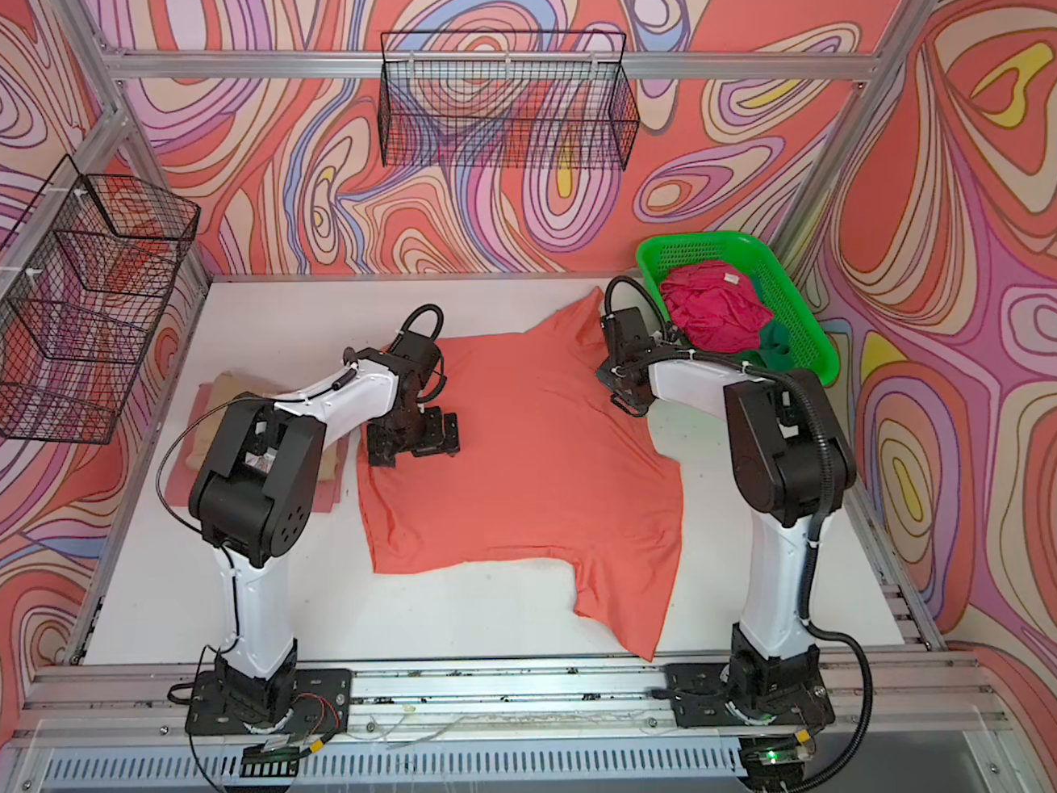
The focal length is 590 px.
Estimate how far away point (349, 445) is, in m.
0.985
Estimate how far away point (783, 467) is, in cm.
55.4
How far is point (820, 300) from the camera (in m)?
1.117
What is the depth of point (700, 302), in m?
1.094
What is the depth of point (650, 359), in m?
0.771
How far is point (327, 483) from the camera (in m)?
0.922
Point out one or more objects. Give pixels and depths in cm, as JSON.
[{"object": "aluminium front rail", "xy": [872, 695], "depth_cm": 70.4}]
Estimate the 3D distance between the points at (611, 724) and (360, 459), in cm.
50.1
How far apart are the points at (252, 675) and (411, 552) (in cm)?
28.4
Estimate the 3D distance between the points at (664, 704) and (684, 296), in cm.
66.6
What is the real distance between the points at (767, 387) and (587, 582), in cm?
39.9
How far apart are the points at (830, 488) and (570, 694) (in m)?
0.451
